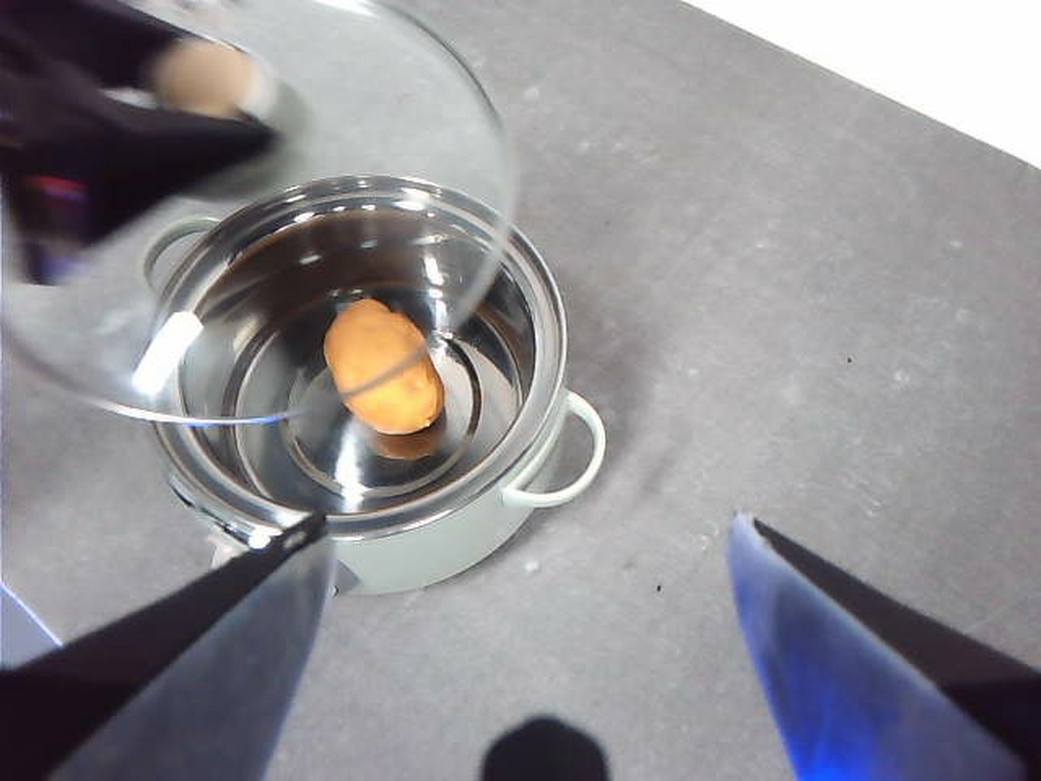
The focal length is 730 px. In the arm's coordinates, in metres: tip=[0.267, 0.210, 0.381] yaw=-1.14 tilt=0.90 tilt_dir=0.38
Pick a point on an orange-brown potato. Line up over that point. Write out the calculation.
Orange-brown potato: pixel (386, 366)
Going straight down, the gripper lands at: (488, 728)
Gap right in the image: about -0.071 m
Gap up in the image: about 0.186 m
Image right, in the arm's axes = (cos(yaw), sin(yaw)) = (cos(-1.14), sin(-1.14)) = (0.418, -0.909)
Image up, in the arm's axes = (-sin(yaw), cos(yaw)) = (0.909, 0.418)
Move = gap right * image right + gap up * image up = -0.071 * (0.418, -0.909) + 0.186 * (0.909, 0.418) = (0.139, 0.142) m
Goal = tip + move = (0.267, 0.210) + (0.139, 0.142) = (0.406, 0.352) m
Distance to move = sqrt(0.139^2 + 0.142^2) = 0.199 m
Lined up before moving (within 0.02 m)? 0.199 >= 0.02, so no
